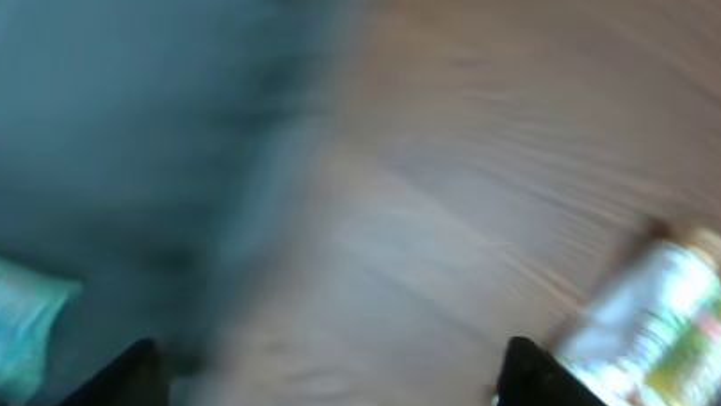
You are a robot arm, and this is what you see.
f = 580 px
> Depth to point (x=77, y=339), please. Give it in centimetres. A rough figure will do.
41 centimetres
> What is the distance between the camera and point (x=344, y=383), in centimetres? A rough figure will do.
47 centimetres
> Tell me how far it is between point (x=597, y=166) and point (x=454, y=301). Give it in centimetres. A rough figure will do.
17 centimetres
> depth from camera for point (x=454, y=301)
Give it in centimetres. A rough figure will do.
48 centimetres
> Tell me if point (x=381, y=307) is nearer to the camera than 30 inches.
yes
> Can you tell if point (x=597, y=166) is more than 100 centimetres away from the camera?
no
